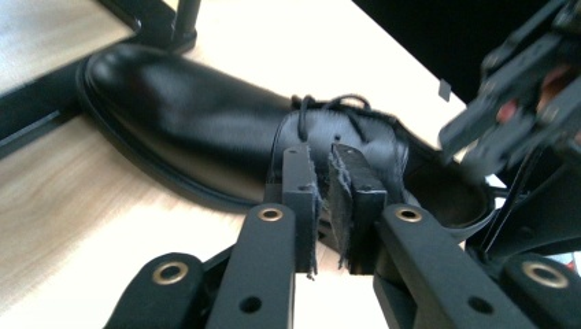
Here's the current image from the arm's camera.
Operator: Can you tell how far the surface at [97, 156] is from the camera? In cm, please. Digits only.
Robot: 19.0
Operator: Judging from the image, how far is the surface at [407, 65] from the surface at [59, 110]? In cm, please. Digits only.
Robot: 43.2
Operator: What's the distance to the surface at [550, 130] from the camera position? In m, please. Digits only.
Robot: 0.154
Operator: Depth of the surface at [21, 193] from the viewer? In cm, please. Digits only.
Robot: 16.3
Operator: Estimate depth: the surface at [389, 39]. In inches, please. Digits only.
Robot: 18.2
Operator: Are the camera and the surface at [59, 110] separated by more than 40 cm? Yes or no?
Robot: no
